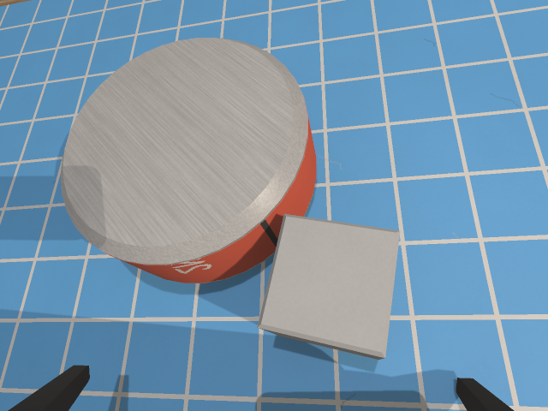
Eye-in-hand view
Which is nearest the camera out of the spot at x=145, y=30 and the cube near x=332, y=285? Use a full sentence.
Weighing the spot at x=145, y=30 against the cube near x=332, y=285 for camera distance, the nearer is the cube near x=332, y=285.
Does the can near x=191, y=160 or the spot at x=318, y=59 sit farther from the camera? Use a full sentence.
Checking the can near x=191, y=160 against the spot at x=318, y=59, the farther from the camera turns out to be the spot at x=318, y=59.
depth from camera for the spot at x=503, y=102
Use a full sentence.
Relative to the camera, the spot at x=503, y=102 sits at a depth of 0.135 m.
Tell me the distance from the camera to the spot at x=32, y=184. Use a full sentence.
From the viewpoint of this photo, the spot at x=32, y=184 is 0.167 m away.
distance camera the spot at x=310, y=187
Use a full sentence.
The distance from the camera to the spot at x=310, y=187 is 0.125 m.
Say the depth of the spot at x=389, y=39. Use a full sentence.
In camera coordinates, the spot at x=389, y=39 has a depth of 0.157 m.
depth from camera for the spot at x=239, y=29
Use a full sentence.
The depth at the spot at x=239, y=29 is 0.178 m.
